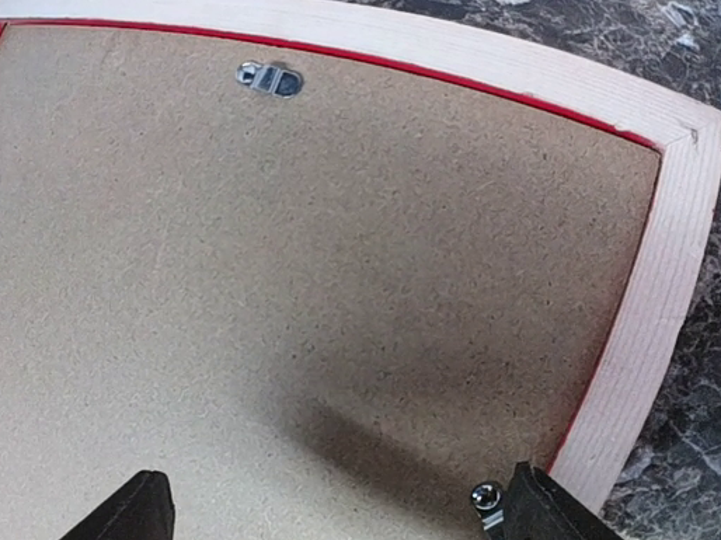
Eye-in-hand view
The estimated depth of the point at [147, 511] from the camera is 8.0 cm.
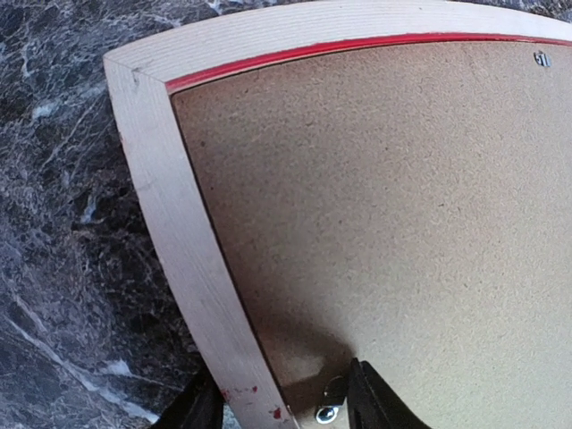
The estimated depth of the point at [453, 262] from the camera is 10.2 cm.
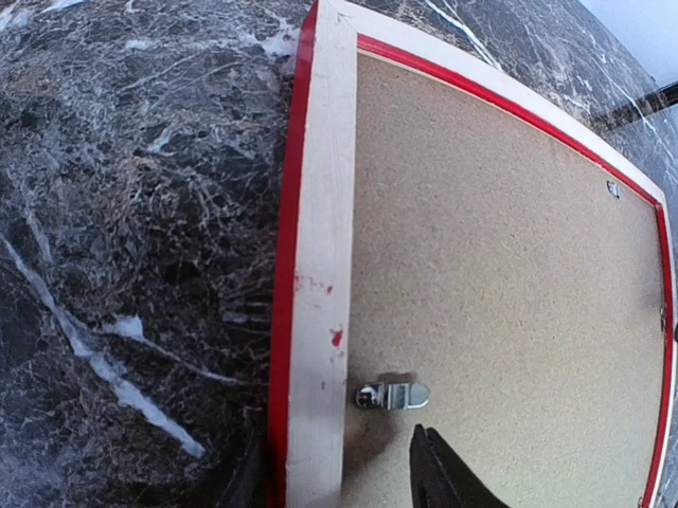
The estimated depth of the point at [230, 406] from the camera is 9.6 cm.
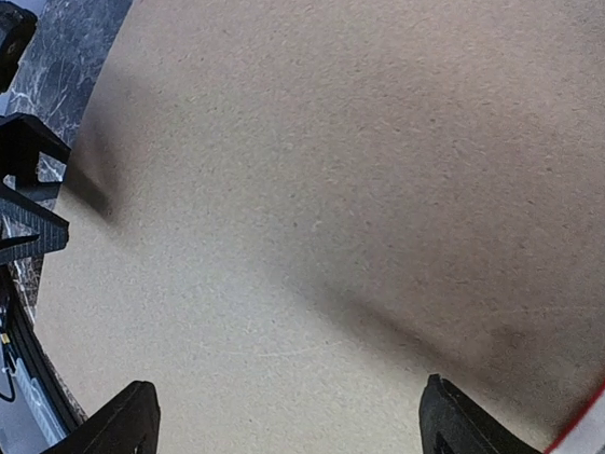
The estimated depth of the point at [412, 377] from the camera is 12.4 cm.
